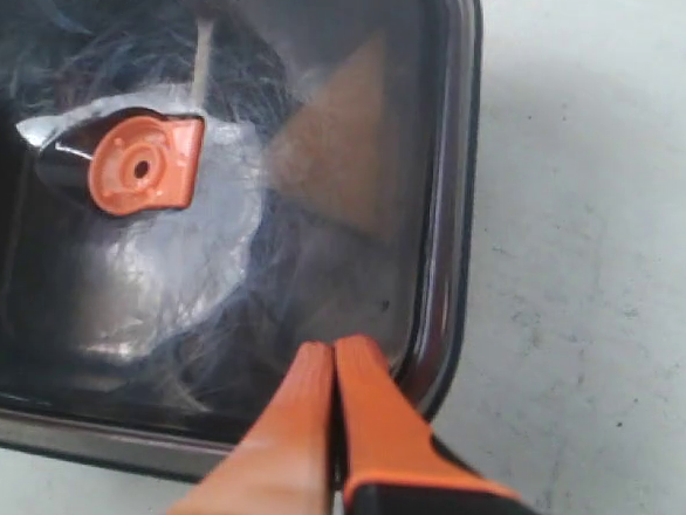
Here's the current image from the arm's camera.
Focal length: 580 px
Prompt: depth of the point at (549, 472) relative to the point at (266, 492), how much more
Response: 11 cm

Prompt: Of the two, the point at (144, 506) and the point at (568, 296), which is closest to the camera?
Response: the point at (568, 296)

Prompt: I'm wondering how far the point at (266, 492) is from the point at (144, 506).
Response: 18 cm

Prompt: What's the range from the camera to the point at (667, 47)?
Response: 19 cm

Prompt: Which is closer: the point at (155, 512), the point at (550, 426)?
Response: the point at (550, 426)

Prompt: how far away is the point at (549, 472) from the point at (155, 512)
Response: 14 cm

